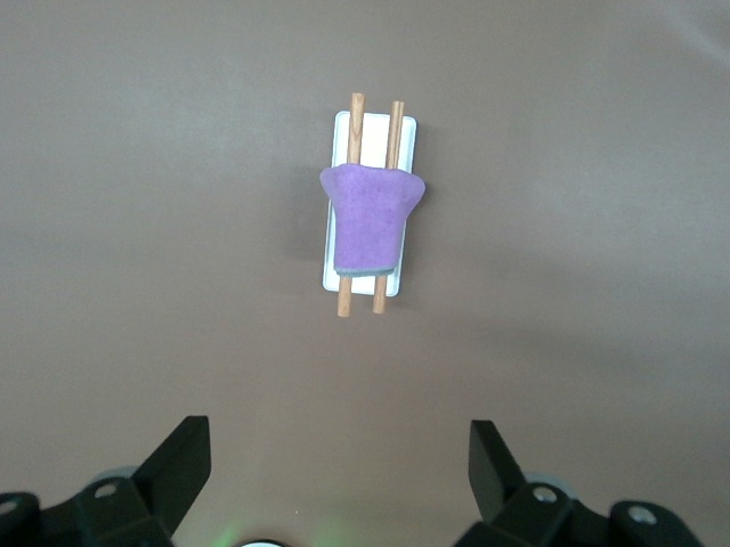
larger camera distance the spot at pixel (104, 400) or the spot at pixel (90, 68) ... spot at pixel (104, 400)
distance from camera to the spot at pixel (561, 174) (inches) ... 23.1
the spot at pixel (19, 259) range from camera (inches) ... 24.8
point-to-point distance the spot at pixel (90, 68)–the spot at pixel (478, 365) (inches) ... 26.2
the spot at pixel (240, 496) depth (inches) ... 27.4
the spot at pixel (313, 372) depth from viewpoint (inches) ... 25.7
straight-line distance the spot at pixel (19, 259) to the spot at pixel (240, 496) (inches) ... 19.0
